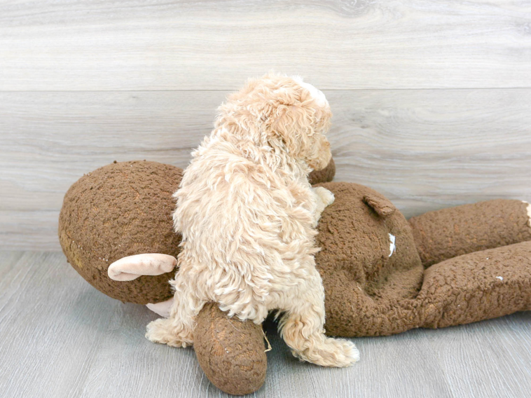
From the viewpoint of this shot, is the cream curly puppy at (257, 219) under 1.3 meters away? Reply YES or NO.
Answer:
YES.
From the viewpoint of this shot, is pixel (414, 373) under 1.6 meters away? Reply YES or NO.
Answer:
YES.
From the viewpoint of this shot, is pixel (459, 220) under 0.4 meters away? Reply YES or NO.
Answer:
NO.
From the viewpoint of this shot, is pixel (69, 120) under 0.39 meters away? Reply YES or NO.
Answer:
NO.
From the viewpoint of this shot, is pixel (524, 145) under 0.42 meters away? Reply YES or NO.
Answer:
NO.
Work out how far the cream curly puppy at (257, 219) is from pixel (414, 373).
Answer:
That's roughly 257 millimeters.
